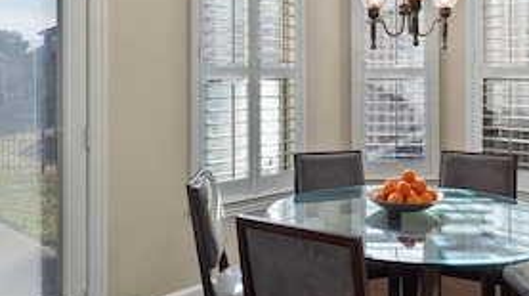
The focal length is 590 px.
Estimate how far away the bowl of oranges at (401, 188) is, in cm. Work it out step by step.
Edges: (371, 194), (439, 194)
True size ≈ 29.5 cm
Size in the image = 439 - 371 = 68 px
Distance = focal length · true size / size in the image = 590 · 29.5 / 68 = 256.0 cm
